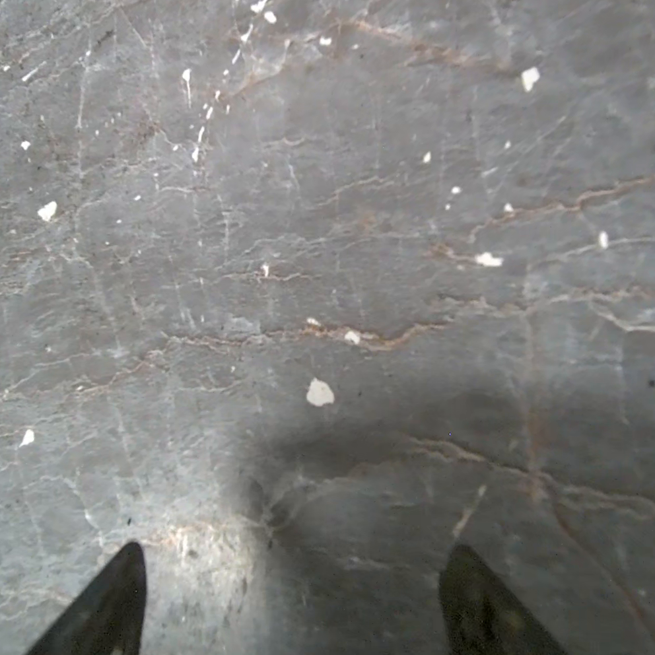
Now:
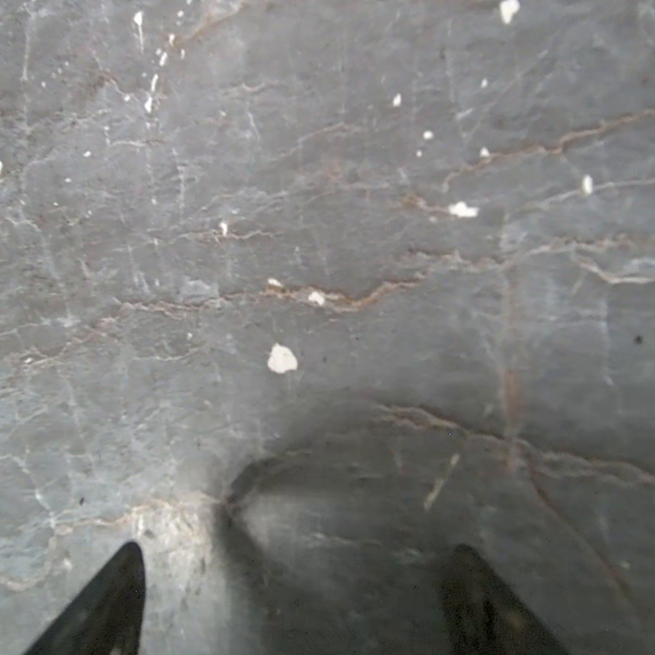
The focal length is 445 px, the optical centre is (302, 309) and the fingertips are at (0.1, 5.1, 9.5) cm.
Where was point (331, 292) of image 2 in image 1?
[365, 332]
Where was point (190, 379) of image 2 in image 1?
[233, 410]
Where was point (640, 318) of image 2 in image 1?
[652, 363]
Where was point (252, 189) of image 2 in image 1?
[292, 235]
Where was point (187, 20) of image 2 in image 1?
[232, 78]
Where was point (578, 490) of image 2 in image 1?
[597, 521]
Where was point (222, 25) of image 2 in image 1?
[264, 84]
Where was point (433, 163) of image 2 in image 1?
[460, 216]
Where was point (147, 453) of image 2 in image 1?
[192, 478]
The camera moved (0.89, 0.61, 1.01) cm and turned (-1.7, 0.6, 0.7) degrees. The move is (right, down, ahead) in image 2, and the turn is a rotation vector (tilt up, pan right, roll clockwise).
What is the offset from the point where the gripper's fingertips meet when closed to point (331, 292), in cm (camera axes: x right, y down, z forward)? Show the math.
In image 1: (365, 332)
Lens distortion: small
Without the rotation = (365, 332) rotated by (1.7, -0.6, -0.7) degrees = (360, 318)
Shift in x = 360 - 331 = 29 px
Pixels from centre = 360 - 302 = 58 px
Depth = (focal length * move right - pixels from centre * move ahead) / shift = (445 * 0.89 - 58 * 1.01) / 29 = (396.05 - 58.58) / 29 = 337.47 / 29 = 11.6 cm
Right of the camera = (x - centre x) * depth / focal length = (331 - 302) * 11.6 / 445 = 0.8 cm
Down from the camera = (y - centre y) * depth / focal length = (292 - 309) * 11.6 / 445 = -0.4 cm
Offset = (right, down, depth) - fingertips = (0.8, -0.4, 11.6) - (0.1, 5.1, 9.5) = (0.7, -5.5, 2.1) cm
Between the fingers? no
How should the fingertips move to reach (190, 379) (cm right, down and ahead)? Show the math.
In image 1: (233, 410)
Lens distortion: small
Without the rotation = (233, 410) rotated by (1.7, -0.6, -0.7) degrees = (230, 397)
Shift in x = 230 - 190 = 40 px
Pixels from centre = 230 - 302 = -72 px
Depth = (focal length * move right - pixels from centre * move ahead) / shift = (445 * 0.89 - (-72) * 1.01) / 40 = (396.05 - (-72.72)) / 40 = 468.77 / 40 = 11.7 cm
Right of the camera = (x - centre x) * depth / focal length = (190 - 302) * 11.7 / 445 = -2.9 cm
Down from the camera = (y - centre y) * depth / focal length = (379 - 309) * 11.7 / 445 = 1.8 cm
Offset = (right, down, depth) - fingertips = (-2.9, 1.8, 11.7) - (0.1, 5.1, 9.5) = (-3.0, -3.3, 2.2) cm
Between the fingers? no
